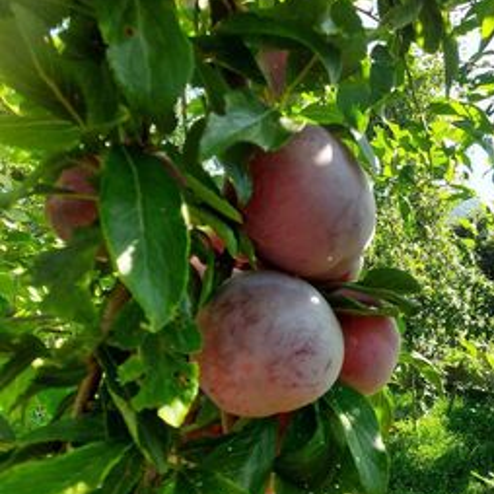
[request] Tell me how far into the scene the green leaf near (144, 232) sits, measured from the camera. (in mm) Format: JSON
[reply] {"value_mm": 290}
[request] Which is closest to the camera between the spot at (347, 284) and the spot at (249, 352)? Format: JSON
[reply] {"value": "spot at (249, 352)"}
[request] what is distance between the cluster of plums near (284, 306) and the spot at (314, 211)
(in mm) Format: JSON
[reply] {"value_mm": 38}
[request] How far apart are the green leaf near (144, 232) and the spot at (347, 284) in real space, point to point? (in mm) Format: JSON
[reply] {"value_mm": 128}
[request] How far is the cluster of plums near (284, 306) from me, looking through this camera? (in mm) Format: JSON
[reply] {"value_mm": 351}
